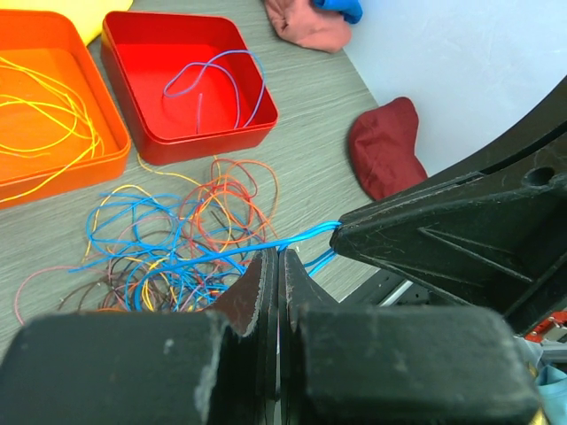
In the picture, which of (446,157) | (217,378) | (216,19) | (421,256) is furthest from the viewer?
(446,157)

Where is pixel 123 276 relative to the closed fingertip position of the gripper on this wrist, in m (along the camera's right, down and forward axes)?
(-0.167, 0.048, 0.217)

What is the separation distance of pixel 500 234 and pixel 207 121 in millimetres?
426

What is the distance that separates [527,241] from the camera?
136 millimetres

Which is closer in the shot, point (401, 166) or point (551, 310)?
point (551, 310)

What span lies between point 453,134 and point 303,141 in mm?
308

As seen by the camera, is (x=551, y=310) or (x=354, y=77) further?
(x=354, y=77)

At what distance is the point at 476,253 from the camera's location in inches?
5.59

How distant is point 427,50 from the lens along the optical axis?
643 mm

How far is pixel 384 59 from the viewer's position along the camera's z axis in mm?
708

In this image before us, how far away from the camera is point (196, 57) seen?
0.518 meters

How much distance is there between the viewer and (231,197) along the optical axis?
0.467 m

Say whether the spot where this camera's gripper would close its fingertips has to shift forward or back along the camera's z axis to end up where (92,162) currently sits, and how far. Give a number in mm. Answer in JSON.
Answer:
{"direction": "forward", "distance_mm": 196}

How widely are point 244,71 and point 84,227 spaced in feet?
1.026

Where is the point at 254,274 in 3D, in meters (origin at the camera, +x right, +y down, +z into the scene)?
(-0.009, 0.019, 0.108)

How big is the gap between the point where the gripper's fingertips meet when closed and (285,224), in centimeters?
34.6

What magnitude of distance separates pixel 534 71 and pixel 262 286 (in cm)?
64.4

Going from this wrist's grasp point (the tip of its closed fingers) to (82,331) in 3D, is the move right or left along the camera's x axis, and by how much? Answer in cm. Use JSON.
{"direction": "left", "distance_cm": 1.6}

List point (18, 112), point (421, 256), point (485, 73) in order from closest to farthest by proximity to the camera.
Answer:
1. point (421, 256)
2. point (18, 112)
3. point (485, 73)

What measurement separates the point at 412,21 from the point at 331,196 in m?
0.380

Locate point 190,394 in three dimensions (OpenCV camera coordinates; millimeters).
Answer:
(-8, 16, 30)

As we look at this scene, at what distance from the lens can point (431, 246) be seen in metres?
0.145

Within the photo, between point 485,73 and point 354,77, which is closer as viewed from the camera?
point 485,73

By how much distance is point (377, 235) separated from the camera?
146mm

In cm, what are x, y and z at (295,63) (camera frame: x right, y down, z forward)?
(2.0, -27.3, 62.6)

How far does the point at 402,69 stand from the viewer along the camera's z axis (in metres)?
0.688

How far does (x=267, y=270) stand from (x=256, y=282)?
13 millimetres
